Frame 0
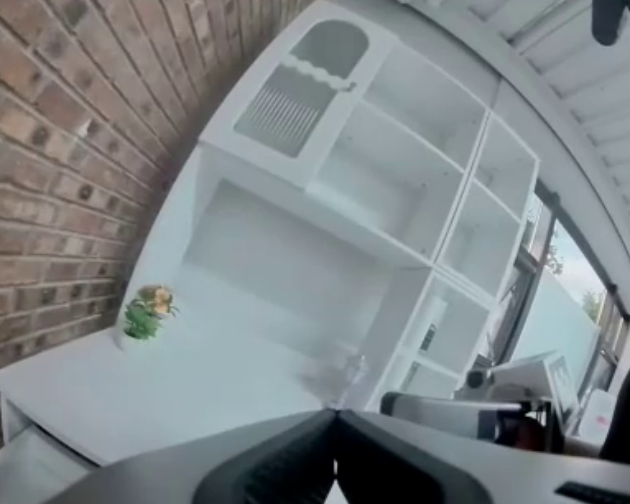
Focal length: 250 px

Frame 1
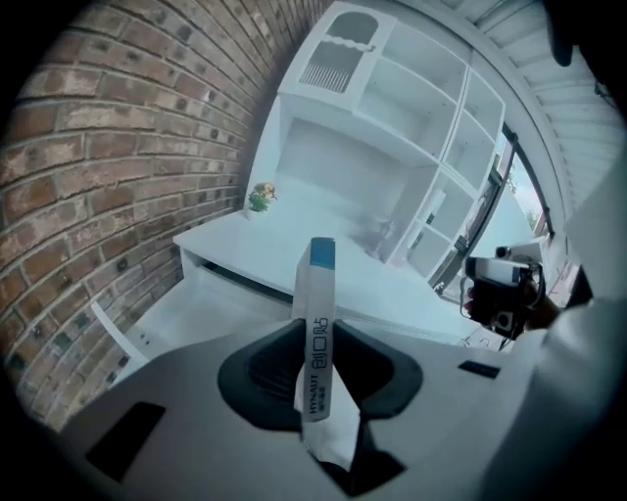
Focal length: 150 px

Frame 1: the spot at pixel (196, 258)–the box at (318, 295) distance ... 45.7cm
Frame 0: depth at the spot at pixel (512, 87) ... 120.3cm
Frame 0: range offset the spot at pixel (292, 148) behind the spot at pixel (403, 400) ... 48.2cm
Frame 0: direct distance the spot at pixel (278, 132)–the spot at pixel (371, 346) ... 68.3cm
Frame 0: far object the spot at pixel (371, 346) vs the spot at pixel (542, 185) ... the spot at pixel (542, 185)
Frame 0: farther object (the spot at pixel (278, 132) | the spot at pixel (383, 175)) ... the spot at pixel (383, 175)
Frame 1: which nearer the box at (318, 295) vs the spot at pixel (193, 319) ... the box at (318, 295)
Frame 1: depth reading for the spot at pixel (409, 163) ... 62.6cm
